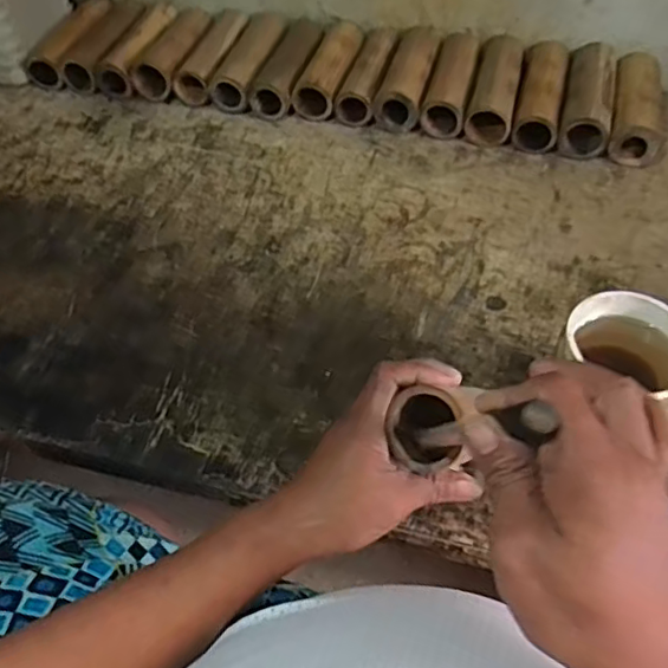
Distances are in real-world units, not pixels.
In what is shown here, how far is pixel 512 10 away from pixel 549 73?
11.0 centimetres

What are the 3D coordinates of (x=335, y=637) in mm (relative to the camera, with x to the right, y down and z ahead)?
(0, 158, 363)

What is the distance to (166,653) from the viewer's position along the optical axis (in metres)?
0.389

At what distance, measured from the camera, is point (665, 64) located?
90.5 centimetres

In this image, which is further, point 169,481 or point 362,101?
point 362,101

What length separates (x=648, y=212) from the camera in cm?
77.5

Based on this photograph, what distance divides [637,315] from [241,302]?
1.232ft

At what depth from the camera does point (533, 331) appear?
2.196 ft

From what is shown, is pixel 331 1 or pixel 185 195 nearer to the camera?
pixel 185 195

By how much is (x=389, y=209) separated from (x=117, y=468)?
40.7cm

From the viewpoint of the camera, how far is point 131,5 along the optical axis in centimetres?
101.5

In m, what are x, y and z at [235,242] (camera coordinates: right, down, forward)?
(-0.110, -0.102, 0.768)

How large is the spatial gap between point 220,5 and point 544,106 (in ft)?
1.653

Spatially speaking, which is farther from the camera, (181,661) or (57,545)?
(57,545)

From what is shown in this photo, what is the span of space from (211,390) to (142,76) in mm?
506

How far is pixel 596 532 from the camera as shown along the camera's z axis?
10.58 inches

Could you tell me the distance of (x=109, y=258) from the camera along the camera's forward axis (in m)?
0.768

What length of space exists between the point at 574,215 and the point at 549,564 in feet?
1.922

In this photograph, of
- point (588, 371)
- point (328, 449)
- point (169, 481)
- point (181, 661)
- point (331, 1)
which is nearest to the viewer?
point (588, 371)

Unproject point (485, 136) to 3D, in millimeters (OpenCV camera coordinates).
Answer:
(188, -245, 856)

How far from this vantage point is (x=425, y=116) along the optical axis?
0.857 meters

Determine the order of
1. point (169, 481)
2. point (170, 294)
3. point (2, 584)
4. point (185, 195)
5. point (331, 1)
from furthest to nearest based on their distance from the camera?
point (331, 1)
point (185, 195)
point (170, 294)
point (169, 481)
point (2, 584)

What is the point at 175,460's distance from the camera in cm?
61.3
